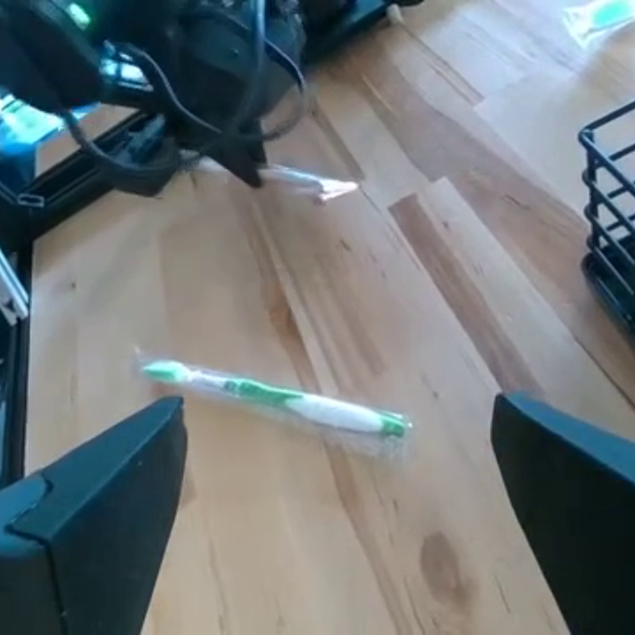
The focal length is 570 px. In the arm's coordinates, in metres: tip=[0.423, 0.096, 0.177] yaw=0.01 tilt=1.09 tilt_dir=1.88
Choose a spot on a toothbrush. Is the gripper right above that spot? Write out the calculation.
Toothbrush: pixel (332, 413)
Where the gripper would land: (535, 595)
Gap right in the image: about -0.083 m
Gap up in the image: about 0.099 m
Image right, in the arm's axes = (cos(yaw), sin(yaw)) = (cos(0.01), sin(0.01)) = (1.000, 0.010)
Image up, in the arm's axes = (-sin(yaw), cos(yaw)) = (-0.010, 1.000)
Move = gap right * image right + gap up * image up = -0.083 * (1.000, 0.010) + 0.099 * (-0.010, 1.000) = (-0.084, 0.098) m
Goal = tip + move = (0.423, 0.096) + (-0.084, 0.098) = (0.339, 0.194) m
Length of the move = sqrt((-0.084)^2 + 0.098^2) = 0.129 m
Lined up (within 0.02 m)? 0.129 >= 0.02, so no
